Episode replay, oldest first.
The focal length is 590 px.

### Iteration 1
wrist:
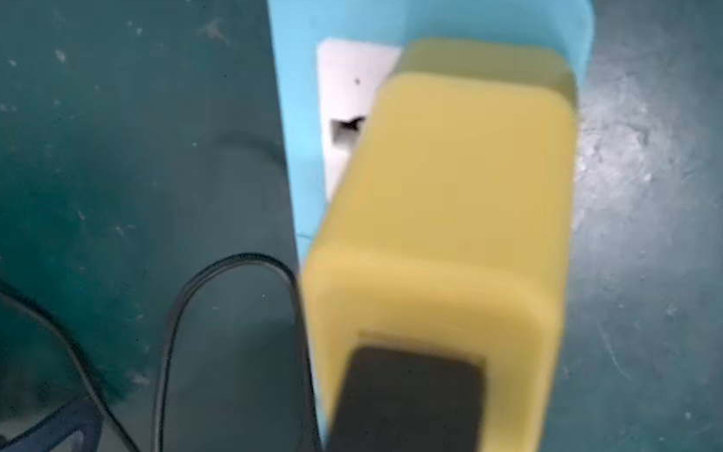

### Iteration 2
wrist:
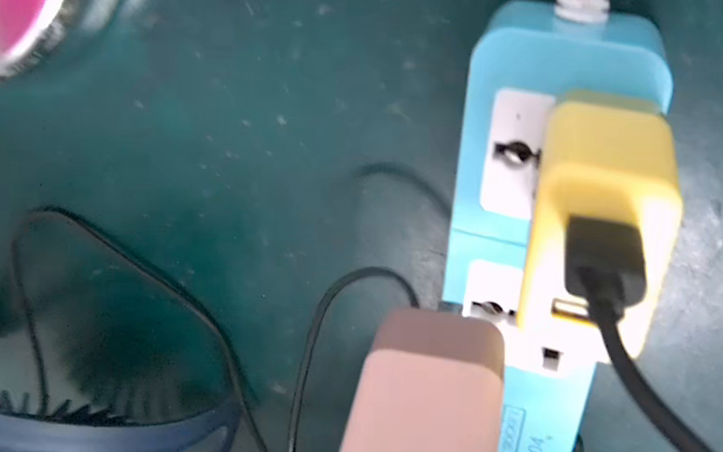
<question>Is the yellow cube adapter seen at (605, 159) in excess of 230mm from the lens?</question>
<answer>no</answer>
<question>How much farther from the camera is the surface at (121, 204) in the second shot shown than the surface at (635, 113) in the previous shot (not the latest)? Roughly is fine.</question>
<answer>104mm</answer>
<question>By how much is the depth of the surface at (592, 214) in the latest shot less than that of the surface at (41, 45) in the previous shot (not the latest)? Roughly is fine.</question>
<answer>30mm</answer>
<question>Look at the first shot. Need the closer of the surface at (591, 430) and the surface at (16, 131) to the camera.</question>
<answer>the surface at (16, 131)</answer>
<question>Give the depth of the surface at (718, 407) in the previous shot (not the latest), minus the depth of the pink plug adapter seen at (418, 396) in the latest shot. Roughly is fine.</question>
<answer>84mm</answer>
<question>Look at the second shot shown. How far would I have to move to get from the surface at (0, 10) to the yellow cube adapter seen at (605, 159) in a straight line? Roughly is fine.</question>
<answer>183mm</answer>
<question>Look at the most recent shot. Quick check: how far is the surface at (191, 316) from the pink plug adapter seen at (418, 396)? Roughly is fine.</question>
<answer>175mm</answer>
